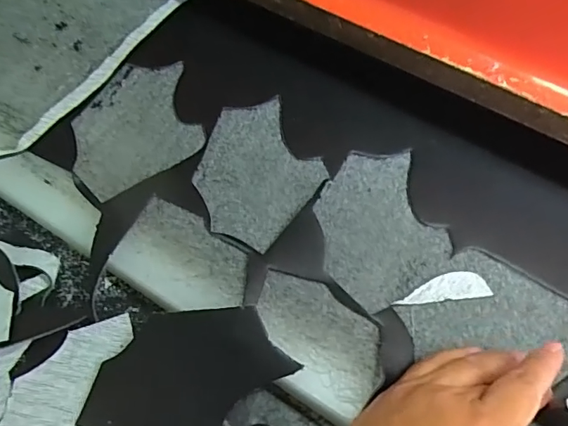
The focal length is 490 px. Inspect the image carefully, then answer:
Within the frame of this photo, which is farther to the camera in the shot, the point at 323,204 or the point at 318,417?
the point at 323,204

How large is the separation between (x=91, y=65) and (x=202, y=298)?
233 mm

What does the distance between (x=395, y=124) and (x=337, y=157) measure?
0.060 m

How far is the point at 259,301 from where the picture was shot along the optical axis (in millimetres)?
331

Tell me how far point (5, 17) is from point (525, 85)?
441mm

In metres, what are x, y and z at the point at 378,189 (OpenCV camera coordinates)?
(0.073, -0.018, 0.384)

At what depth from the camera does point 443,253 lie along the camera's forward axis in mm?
361

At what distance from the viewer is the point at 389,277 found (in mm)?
351

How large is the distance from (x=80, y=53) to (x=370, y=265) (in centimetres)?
30.7

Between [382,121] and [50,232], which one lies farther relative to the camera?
[382,121]

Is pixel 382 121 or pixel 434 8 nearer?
pixel 434 8

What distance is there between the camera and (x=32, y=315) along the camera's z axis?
1.126 feet

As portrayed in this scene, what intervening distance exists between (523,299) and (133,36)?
381 mm

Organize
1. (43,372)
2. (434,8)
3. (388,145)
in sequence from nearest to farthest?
1. (43,372)
2. (434,8)
3. (388,145)

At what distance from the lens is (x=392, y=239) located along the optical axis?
0.365 metres

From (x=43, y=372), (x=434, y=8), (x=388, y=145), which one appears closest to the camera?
(x=43, y=372)

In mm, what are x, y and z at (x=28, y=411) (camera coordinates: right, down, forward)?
(-167, 130, 310)

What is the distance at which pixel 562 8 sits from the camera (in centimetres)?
31.9

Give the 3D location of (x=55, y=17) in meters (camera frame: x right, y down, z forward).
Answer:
(-0.209, -0.178, 0.435)

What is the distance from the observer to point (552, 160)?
39.5 cm

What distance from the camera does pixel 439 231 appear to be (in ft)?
1.211

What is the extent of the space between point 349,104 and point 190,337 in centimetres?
23.2

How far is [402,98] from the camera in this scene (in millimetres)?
421
